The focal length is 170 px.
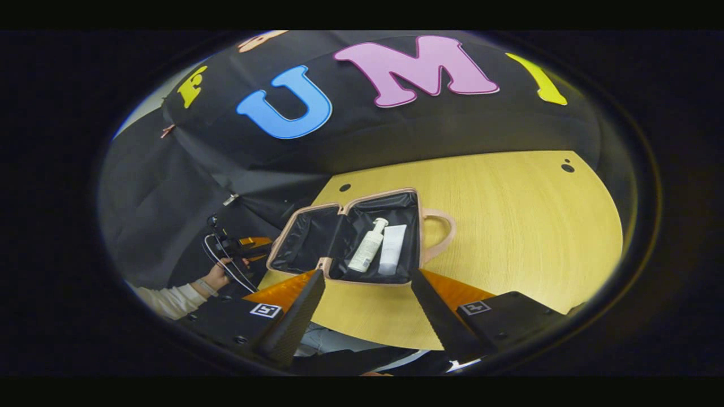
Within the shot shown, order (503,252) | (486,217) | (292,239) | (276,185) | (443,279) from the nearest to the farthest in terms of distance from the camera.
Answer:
(443,279) → (503,252) → (486,217) → (292,239) → (276,185)

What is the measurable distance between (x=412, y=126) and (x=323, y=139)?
0.303 meters

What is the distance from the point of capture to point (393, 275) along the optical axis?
34.5cm

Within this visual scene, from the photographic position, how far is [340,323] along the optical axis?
1.073ft

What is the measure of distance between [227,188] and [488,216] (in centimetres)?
94.8

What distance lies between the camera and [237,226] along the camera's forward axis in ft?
2.181

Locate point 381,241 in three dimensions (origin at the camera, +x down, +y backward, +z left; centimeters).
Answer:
(6.9, -42.2, -4.7)

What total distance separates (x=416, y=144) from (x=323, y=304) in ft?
2.027

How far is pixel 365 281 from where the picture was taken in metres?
0.345

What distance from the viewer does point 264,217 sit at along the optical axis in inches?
28.66

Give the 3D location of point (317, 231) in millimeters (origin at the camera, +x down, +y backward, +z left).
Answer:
(51, -525, 140)

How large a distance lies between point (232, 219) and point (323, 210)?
19.96 inches

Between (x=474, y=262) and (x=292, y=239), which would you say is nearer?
(x=474, y=262)

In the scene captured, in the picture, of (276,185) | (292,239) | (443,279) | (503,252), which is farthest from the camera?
(276,185)

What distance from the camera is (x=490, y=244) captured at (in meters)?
0.292

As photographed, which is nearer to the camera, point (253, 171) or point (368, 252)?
point (368, 252)

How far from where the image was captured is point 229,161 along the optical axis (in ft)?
1.637

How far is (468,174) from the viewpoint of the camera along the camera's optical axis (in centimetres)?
44.9

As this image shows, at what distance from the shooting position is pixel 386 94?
332 mm

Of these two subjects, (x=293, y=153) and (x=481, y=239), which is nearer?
(x=481, y=239)

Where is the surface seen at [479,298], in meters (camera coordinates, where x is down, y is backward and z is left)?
(0.060, -0.077, -0.076)

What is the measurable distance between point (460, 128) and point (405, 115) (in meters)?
0.178
